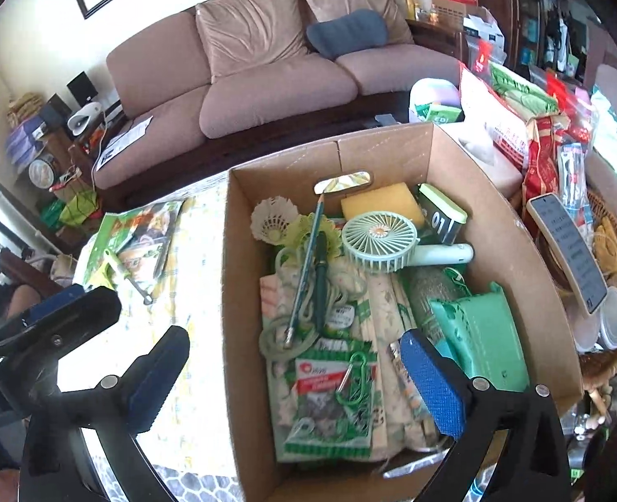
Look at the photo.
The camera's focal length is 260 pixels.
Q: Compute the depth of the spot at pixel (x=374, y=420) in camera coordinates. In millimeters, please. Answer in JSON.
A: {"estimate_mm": 171}
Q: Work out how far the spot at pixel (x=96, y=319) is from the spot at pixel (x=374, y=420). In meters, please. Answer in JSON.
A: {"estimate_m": 0.204}
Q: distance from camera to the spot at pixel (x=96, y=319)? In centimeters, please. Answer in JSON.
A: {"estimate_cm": 8.1}
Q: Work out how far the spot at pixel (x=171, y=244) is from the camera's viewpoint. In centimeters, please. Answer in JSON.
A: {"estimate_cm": 44.7}
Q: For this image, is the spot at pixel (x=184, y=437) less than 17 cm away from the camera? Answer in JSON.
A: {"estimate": false}
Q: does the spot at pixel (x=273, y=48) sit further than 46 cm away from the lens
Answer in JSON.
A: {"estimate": true}
